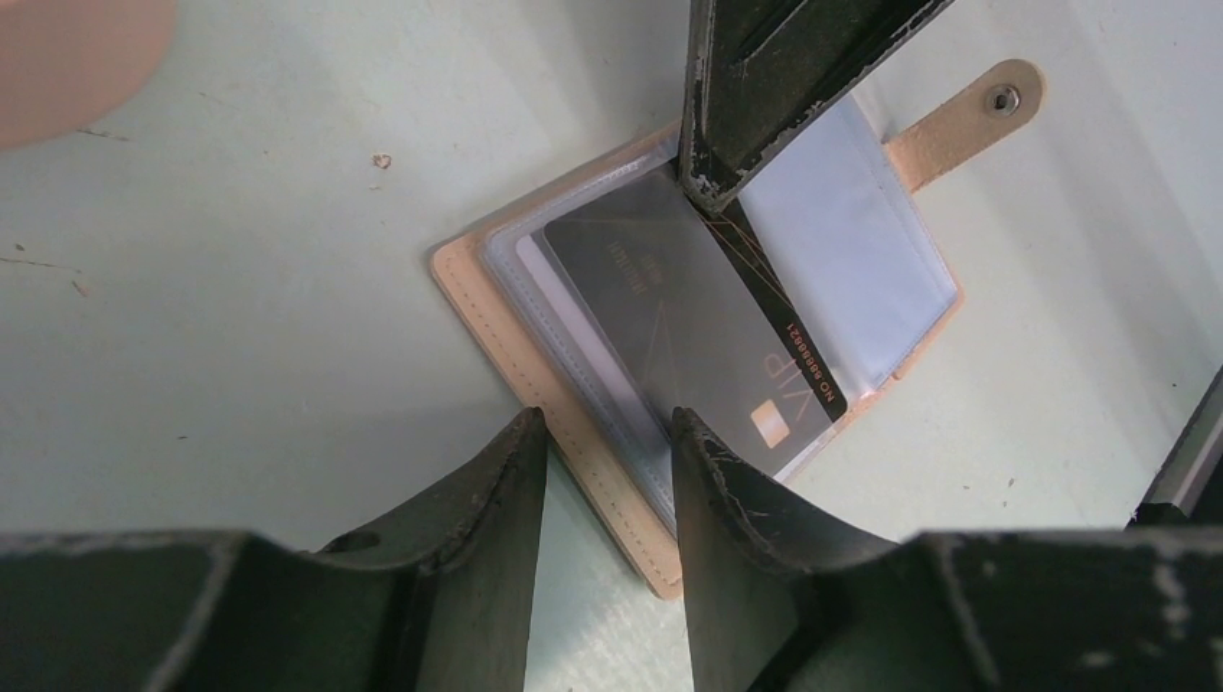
**Question:** In image coordinates, is the tan card holder at [991, 108] located right or left of the black VIP card?
**Answer:** right

**Question:** Which direction on screen, down or up, brings the black VIP card to the tan card holder at [991, 108]?
**Answer:** up

